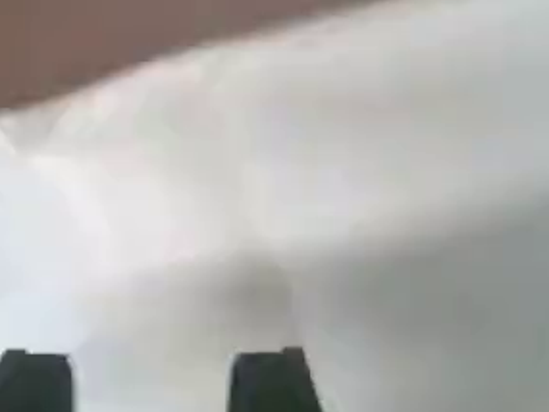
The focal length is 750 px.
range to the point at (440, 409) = 9.8 inches
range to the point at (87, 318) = 10.4 inches
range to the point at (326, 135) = 9.4 inches
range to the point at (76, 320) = 10.5 inches
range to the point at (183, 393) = 10.4 inches
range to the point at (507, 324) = 9.4 inches
